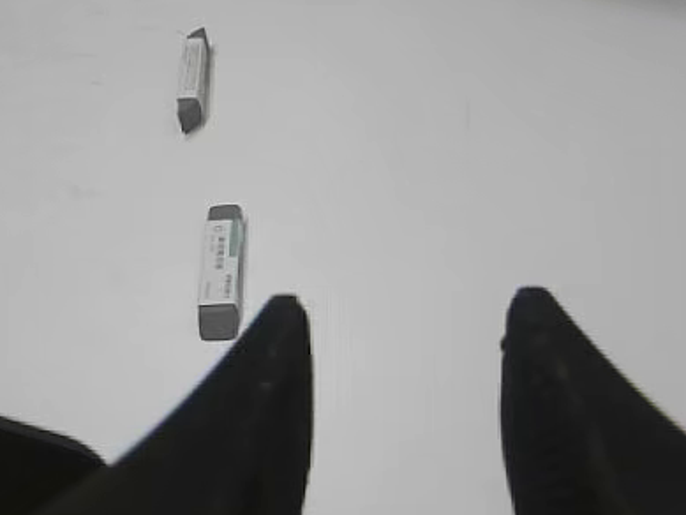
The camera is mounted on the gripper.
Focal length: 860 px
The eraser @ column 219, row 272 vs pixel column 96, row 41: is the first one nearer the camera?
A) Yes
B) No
A) Yes
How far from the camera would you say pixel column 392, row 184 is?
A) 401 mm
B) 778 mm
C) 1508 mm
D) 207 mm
A) 401 mm
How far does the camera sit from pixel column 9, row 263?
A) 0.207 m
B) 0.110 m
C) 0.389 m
C) 0.389 m
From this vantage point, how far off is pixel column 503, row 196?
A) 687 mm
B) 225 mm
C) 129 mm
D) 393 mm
D) 393 mm
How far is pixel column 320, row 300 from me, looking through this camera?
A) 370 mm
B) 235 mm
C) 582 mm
A) 370 mm
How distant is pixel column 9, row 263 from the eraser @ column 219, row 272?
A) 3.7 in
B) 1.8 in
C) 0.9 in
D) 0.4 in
A) 3.7 in
